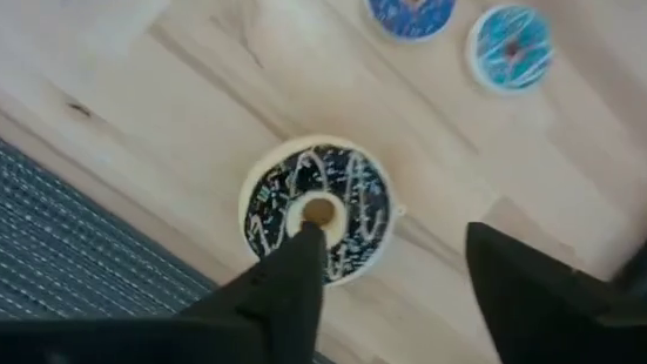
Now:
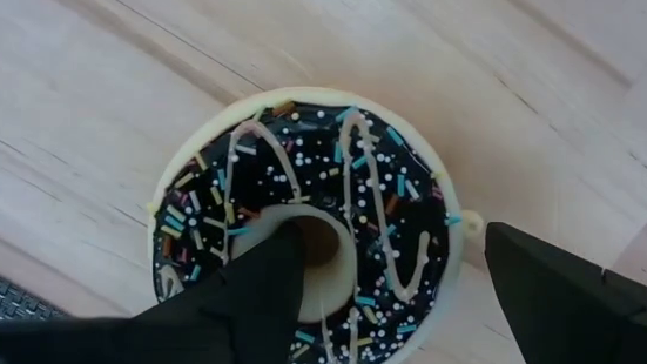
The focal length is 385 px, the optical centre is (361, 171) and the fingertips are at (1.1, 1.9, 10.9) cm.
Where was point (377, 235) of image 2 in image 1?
[359, 209]
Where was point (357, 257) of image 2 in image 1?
[347, 219]
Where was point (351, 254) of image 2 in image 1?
[344, 217]
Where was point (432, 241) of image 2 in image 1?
[382, 213]
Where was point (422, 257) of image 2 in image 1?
[377, 221]
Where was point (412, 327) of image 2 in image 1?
[370, 253]
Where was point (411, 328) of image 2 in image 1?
[369, 254]
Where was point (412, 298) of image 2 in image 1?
[372, 240]
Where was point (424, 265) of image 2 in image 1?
[378, 224]
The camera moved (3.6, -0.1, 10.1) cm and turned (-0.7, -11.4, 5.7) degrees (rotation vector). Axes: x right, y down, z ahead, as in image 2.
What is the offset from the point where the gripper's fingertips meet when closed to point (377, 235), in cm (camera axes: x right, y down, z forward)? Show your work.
Match in image 1: (359, 209)
Lens distortion: small
Corrected for the turn = (359, 209) rotated by (0.7, 11.4, -5.7) degrees = (440, 201)
Disparity in x = 440 - 377 = 63 px
Pixels from centre = 440 - 361 = 79 px
Depth = (focal length * move right - pixels from centre * move ahead) / disparity = (385 * 3.6 - 79 * 10.1) / 63 = (1386 - 797.9) / 63 = 588.1 / 63 = 9.3 cm
Right of the camera = (x - centre x) * depth / focal length = (377 - 361) * 9.3 / 385 = 0.4 cm
Down from the camera = (y - centre y) * depth / focal length = (235 - 171) * 9.3 / 385 = 1.5 cm
Offset = (right, down, depth) - fingertips = (0.4, 1.5, 9.3) - (1.1, 1.9, 10.9) = (-0.7, -0.4, -1.6) cm
If I closed now, would that point be between the fingertips? yes
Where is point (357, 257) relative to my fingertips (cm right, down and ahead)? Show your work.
Match in image 1: (347, 219)
Lens distortion: small
Corrected for the turn = (347, 219) rotated by (0.7, 11.4, -5.7) degrees = (429, 212)
Disparity in x = 429 - 357 = 72 px
Pixels from centre = 429 - 361 = 68 px
Depth = (focal length * move right - pixels from centre * move ahead) / disparity = (385 * 3.6 - 68 * 10.1) / 72 = (1386 - 686.8) / 72 = 699.2 / 72 = 9.7 cm
Right of the camera = (x - centre x) * depth / focal length = (357 - 361) * 9.7 / 385 = -0.1 cm
Down from the camera = (y - centre y) * depth / focal length = (257 - 171) * 9.7 / 385 = 2.2 cm
Offset = (right, down, depth) - fingertips = (-0.1, 2.2, 9.7) - (1.1, 1.9, 10.9) = (-1.2, 0.3, -1.2) cm
If I closed now, would that point be between the fingertips? yes
